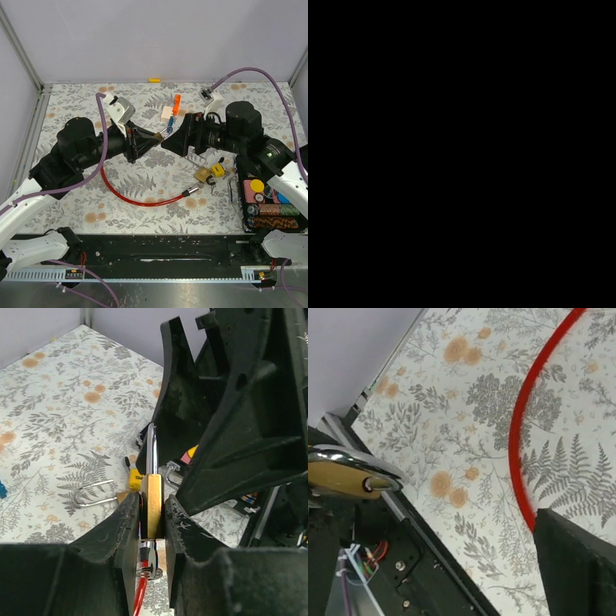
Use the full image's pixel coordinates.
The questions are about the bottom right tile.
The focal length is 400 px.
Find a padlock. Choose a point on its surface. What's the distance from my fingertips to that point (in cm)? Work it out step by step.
Where the fingertips would meet: at (435, 514), depth ≈ 14.9 cm
Padlock: at (320, 470), depth ≈ 13.1 cm
Forward = object depth - fingertip depth = 13.1 - 14.9 = -1.8 cm
Right of the fingertips ≈ -3.8 cm
Down from the fingertips ≈ -1.7 cm
Total distance = √(forward² + right² + down²) = √((-1.8)² + (-3.8)² + (-1.7)²) = 4.5 cm
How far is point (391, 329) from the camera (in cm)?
79.5
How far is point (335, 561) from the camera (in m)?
0.141
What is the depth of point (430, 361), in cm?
67.0
